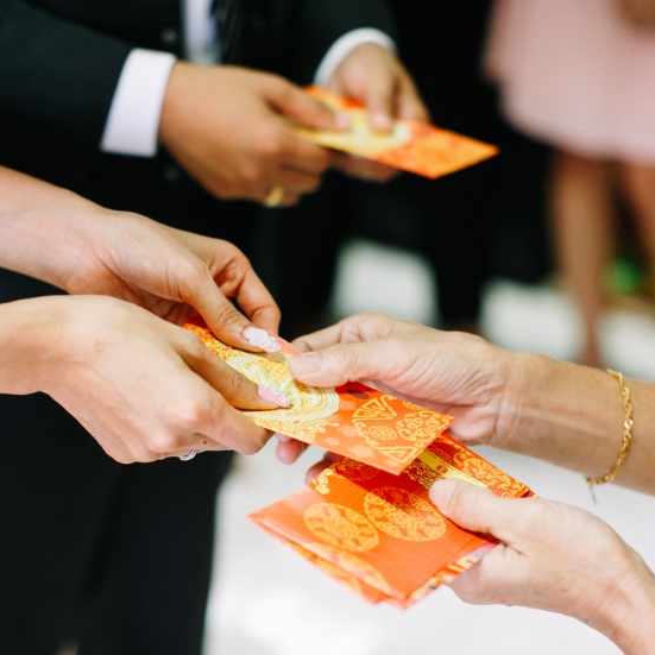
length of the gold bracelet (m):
0.08
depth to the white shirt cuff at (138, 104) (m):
0.57
